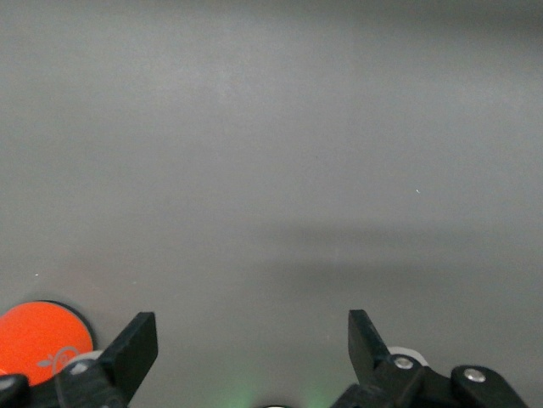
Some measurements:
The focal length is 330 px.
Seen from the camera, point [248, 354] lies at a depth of 25.9 inches.
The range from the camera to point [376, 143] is 22.5 inches.
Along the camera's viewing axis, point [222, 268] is 24.5 inches out.
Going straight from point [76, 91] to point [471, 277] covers 31.1 inches.
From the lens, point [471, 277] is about 24.5 inches away.
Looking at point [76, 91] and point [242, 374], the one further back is point [242, 374].
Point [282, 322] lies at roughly 25.3 inches from the camera.
